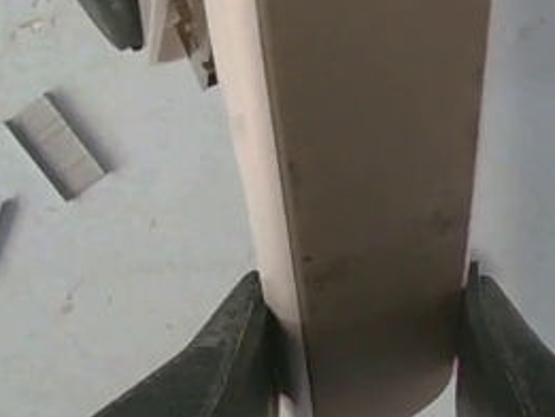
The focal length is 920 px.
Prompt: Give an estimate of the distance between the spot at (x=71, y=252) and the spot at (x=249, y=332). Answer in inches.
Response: 5.8 in.

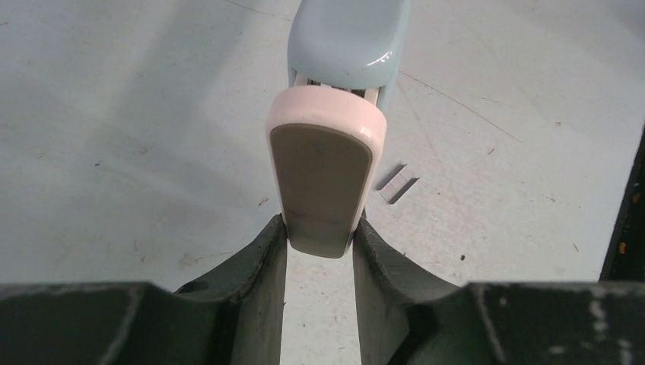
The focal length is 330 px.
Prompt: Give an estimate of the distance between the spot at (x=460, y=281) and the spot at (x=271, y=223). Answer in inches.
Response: 6.0 in.

